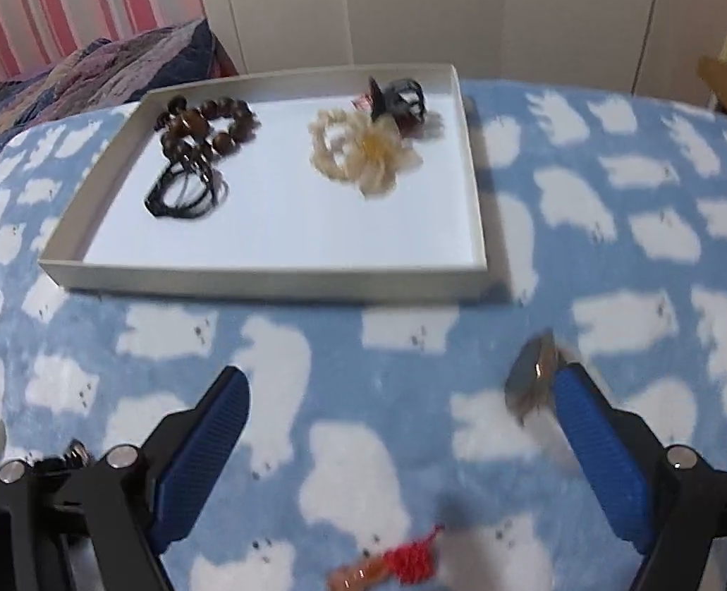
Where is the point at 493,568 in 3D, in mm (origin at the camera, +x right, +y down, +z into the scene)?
(60, 136, 176)

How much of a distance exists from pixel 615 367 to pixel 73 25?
241.6 cm

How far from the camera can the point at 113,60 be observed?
111.3 cm

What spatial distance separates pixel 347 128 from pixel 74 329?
26.5 centimetres

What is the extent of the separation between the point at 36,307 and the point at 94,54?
4.401 feet

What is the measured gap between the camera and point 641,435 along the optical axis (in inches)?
3.04

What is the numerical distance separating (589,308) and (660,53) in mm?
1116

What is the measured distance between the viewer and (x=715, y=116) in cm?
34.7

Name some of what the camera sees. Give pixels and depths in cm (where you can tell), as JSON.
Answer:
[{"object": "red knot", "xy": [391, 564], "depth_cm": 18.0}, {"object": "cream bead bracelet", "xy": [359, 157]}, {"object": "shallow white tray", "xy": [272, 278], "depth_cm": 25.1}]

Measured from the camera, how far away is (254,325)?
268mm

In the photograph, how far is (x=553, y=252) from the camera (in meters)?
0.273

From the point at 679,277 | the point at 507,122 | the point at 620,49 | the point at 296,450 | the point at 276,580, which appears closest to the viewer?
the point at 276,580

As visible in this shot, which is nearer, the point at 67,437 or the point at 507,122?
the point at 67,437

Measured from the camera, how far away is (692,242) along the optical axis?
0.848 feet

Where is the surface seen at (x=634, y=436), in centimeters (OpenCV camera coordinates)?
(5.8, 3.2, 7.7)

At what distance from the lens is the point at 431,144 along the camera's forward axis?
34.6 centimetres

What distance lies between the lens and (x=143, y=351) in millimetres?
263

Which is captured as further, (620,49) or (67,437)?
(620,49)
